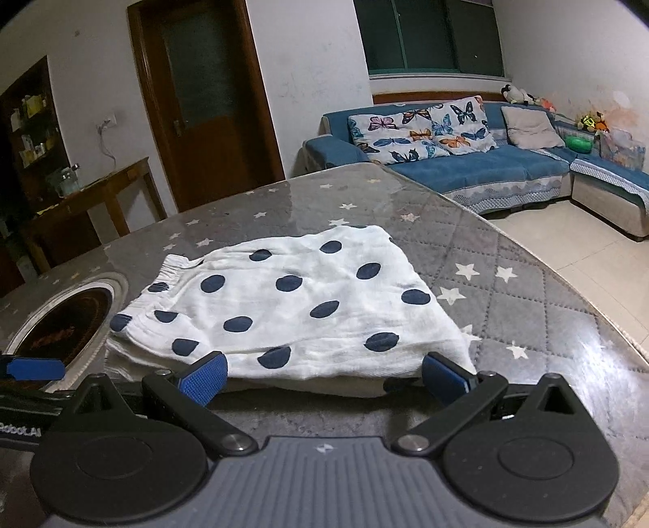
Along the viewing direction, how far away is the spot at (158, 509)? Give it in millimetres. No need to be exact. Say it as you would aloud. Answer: thirty-two millimetres
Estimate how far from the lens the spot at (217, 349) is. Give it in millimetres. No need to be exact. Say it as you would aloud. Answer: one hundred seventy millimetres
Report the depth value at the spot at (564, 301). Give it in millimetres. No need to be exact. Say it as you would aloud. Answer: one hundred seventy-three millimetres
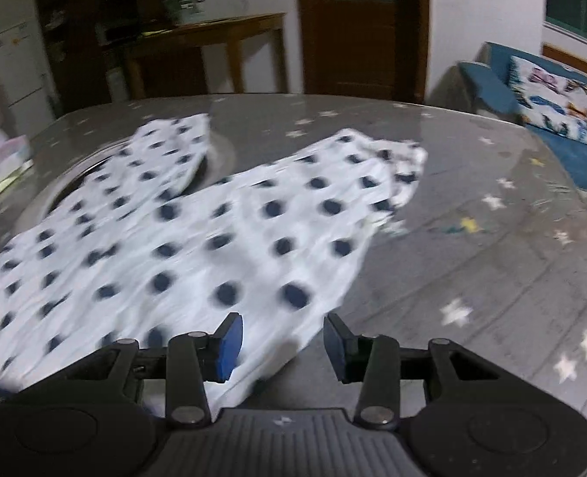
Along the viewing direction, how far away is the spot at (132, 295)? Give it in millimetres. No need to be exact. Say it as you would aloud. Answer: one hundred ninety-eight millimetres
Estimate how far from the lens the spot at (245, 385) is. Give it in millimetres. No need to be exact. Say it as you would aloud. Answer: one hundred sixty-three millimetres
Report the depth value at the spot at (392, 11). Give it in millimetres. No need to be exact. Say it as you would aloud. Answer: one thousand six hundred seventy-five millimetres
